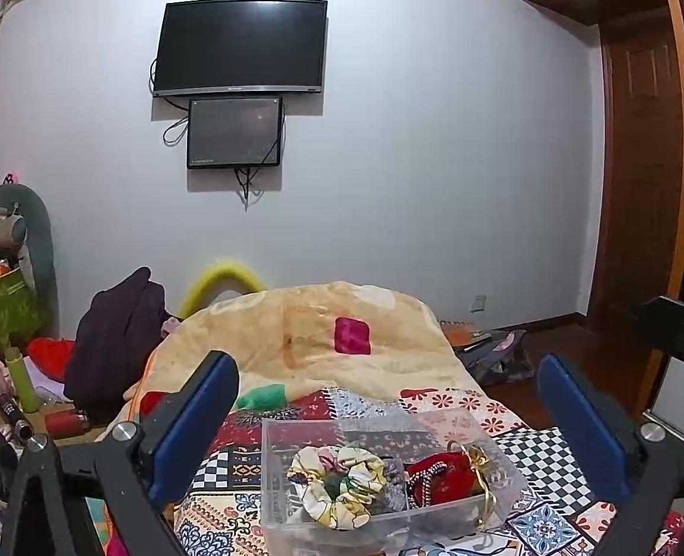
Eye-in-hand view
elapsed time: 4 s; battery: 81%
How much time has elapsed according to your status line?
The elapsed time is 4 s.
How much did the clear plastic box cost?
I can't tell its price.
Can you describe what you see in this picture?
My open gripper is in front of a clear plastic box holding a floral scrunchie and a red item, set on a colorful patterned cloth, with a cream blanket behind it and two screens mounted on a pale wall.
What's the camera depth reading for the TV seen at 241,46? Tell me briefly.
Around 1.24 metres.
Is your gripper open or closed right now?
My gripper is open.
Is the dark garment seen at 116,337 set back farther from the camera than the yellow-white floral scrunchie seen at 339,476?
yep
